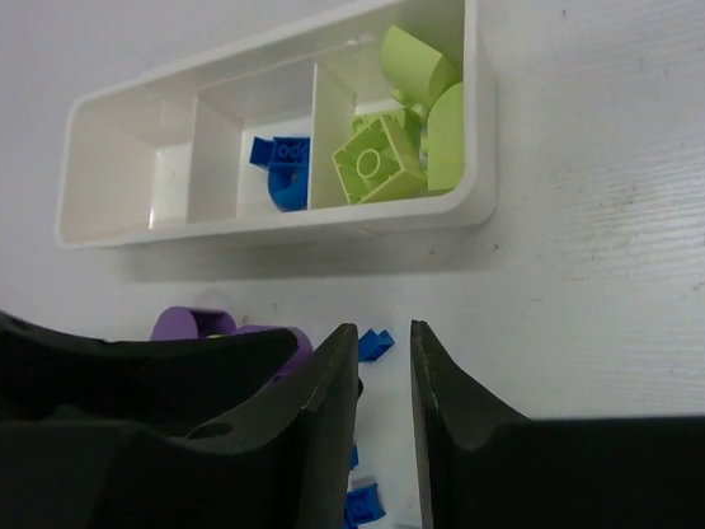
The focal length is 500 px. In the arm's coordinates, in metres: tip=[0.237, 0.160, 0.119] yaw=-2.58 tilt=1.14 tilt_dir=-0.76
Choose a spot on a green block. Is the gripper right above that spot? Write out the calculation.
Green block: at (377, 165)
Going straight down, the gripper lands at: (491, 346)
Error right in the picture ~ -0.028 m
Error up in the picture ~ 0.076 m
Picture right, in the arm's axes = (cos(yaw), sin(yaw)) = (cos(-2.58), sin(-2.58)) = (-0.846, -0.533)
Picture up, in the arm's axes = (-sin(yaw), cos(yaw)) = (0.533, -0.846)
Move = error right * picture right + error up * picture up = -0.028 * (-0.846, -0.533) + 0.076 * (0.533, -0.846) = (0.064, -0.049) m
Target = tip + move = (0.237, 0.160) + (0.064, -0.049) = (0.301, 0.111) m
Distance to move = sqrt(0.064**2 + (-0.049)**2) = 0.081 m
Lined up (within 0.02 m)? 0.081 >= 0.02, so no
